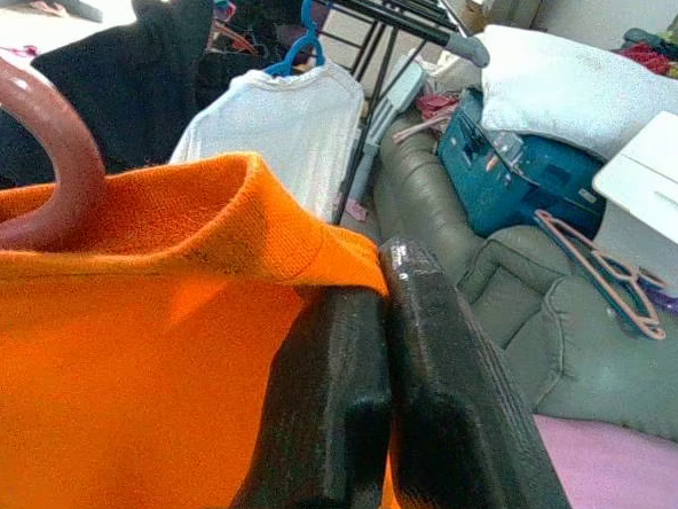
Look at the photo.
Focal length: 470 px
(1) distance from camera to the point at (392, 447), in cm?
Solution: Roughly 6.5 centimetres.
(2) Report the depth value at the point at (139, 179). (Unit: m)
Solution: The point at (139, 179) sits about 0.072 metres away.
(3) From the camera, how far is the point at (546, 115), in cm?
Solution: Estimated at 98.9 centimetres.
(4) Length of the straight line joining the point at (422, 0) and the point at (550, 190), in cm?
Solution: Estimated: 51.6 centimetres.
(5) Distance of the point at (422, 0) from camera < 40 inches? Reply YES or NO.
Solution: YES
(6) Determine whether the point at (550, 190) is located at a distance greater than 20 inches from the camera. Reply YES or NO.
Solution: YES
